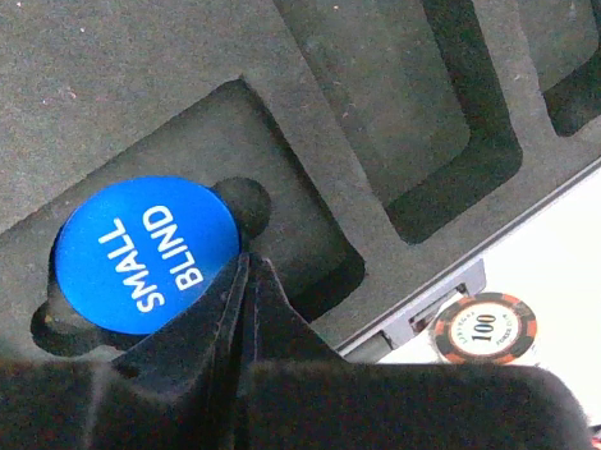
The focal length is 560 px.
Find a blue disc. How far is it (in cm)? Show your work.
Location: (146, 256)
Endpoints: (78, 315), (202, 186)
Apparent size = sqrt((202 - 78)^2 + (315 - 186)^2) = 179 px
Real size: about 4.3 cm
Distance = focal length * real size / apparent size = 560 * 4.3 / 179 = 13.5 cm
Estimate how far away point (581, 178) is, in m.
0.159
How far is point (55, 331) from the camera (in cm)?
14.6
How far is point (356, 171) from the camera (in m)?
0.135
